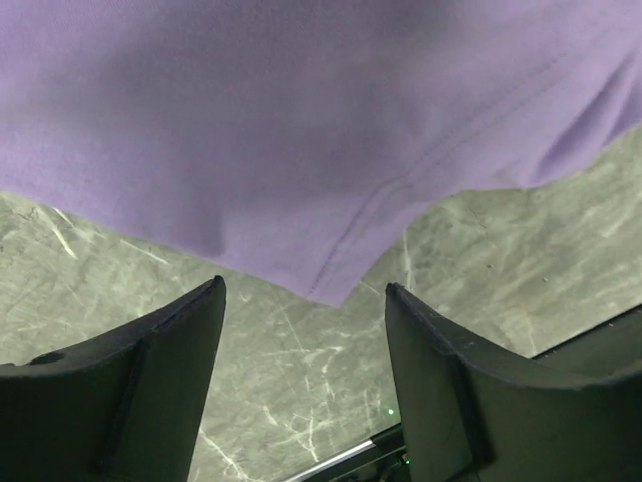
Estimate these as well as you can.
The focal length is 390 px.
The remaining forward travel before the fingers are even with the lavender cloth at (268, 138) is 0.034 m.
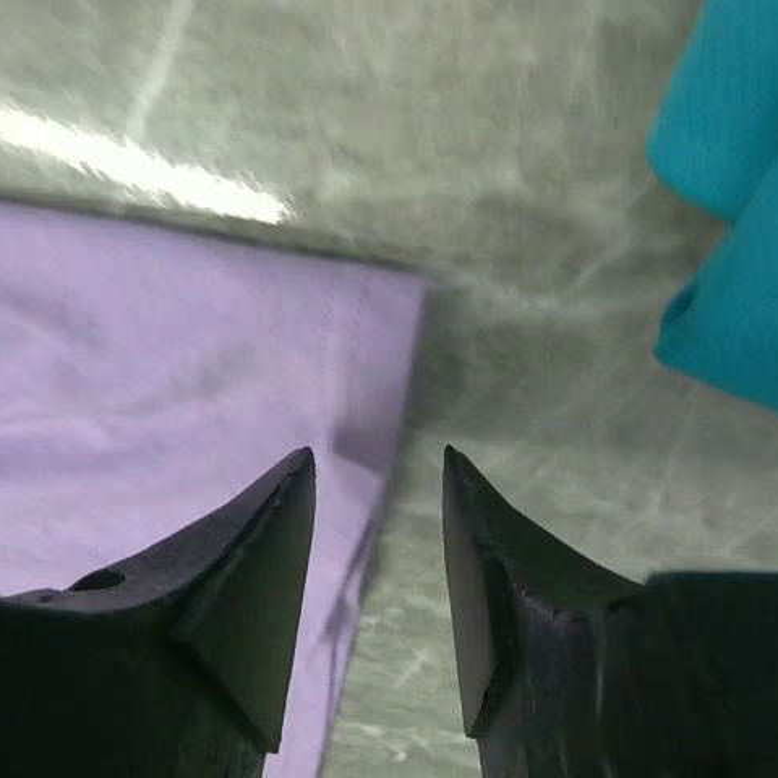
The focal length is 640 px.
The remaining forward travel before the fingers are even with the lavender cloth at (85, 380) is 0.026 m.
